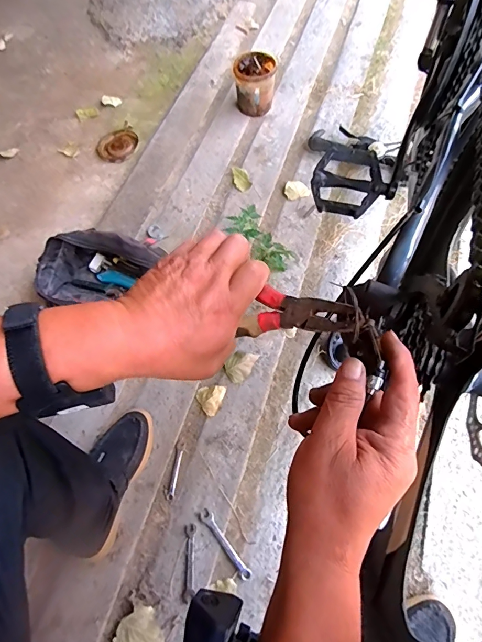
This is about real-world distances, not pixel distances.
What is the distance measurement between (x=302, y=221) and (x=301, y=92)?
50.8 centimetres

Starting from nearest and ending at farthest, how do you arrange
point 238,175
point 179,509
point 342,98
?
point 179,509, point 238,175, point 342,98

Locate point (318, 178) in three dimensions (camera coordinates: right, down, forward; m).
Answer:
(0.098, -0.180, 0.500)

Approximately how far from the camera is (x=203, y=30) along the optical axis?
140.4cm

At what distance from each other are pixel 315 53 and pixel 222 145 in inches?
20.29

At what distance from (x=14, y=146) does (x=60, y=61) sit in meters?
0.416

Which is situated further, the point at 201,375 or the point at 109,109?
the point at 109,109

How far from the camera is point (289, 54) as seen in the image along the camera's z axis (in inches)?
52.95

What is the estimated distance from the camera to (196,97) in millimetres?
1276

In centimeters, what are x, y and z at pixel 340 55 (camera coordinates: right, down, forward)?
(33.5, -89.1, 132.8)

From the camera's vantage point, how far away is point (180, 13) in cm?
144.2

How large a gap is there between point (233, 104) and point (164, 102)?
22.8 centimetres

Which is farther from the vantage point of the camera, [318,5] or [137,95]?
[318,5]

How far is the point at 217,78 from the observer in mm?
1306

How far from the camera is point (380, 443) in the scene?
0.246 m

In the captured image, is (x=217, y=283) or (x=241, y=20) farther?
(x=241, y=20)

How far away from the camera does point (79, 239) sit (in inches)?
35.17

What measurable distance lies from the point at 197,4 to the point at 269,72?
61.1cm

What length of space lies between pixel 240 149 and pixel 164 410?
786 mm

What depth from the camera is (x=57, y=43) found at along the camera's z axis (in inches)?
57.69

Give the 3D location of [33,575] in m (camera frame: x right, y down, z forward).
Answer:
(-0.377, 0.464, 0.720)

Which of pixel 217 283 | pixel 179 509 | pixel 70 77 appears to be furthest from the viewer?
pixel 70 77

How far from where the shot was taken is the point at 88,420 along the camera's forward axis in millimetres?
816
